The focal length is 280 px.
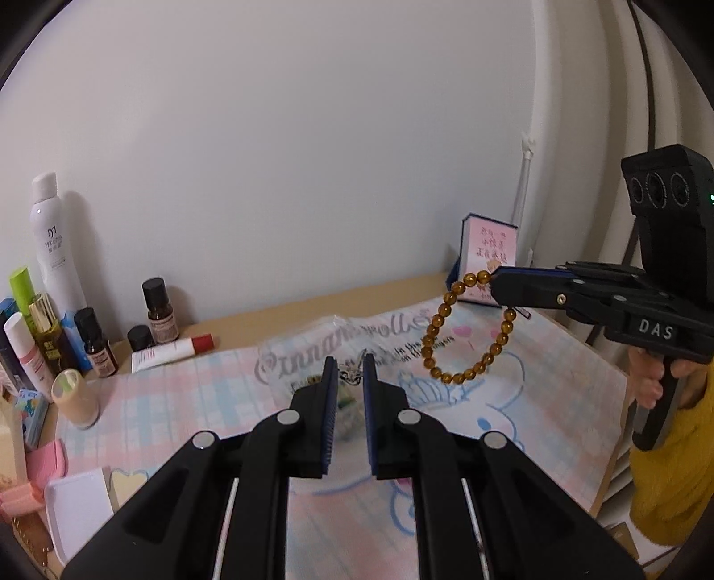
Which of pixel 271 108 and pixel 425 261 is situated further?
pixel 425 261

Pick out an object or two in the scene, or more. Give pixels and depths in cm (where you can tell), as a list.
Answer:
- amber bracelet (469, 330)
- small charm (353, 374): 29.4 cm
- mat (188, 388): 24.0 cm

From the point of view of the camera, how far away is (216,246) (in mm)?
328

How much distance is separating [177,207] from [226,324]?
0.171 m

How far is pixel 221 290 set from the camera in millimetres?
359

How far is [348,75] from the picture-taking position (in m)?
0.300

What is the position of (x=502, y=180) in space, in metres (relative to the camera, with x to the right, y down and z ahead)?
(0.401, -0.317, 0.603)

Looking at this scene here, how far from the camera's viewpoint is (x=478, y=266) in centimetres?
44.2

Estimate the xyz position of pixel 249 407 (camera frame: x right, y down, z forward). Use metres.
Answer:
(-0.100, 0.105, 0.240)

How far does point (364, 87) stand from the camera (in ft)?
1.054

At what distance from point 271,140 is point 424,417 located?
35.2cm

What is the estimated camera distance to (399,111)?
371mm

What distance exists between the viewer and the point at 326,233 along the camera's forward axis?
0.413 m

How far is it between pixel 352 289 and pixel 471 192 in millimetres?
363

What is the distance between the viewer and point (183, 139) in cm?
23.7

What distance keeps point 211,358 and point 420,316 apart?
0.303 m

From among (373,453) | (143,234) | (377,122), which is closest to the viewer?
(373,453)

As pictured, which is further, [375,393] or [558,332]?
[558,332]
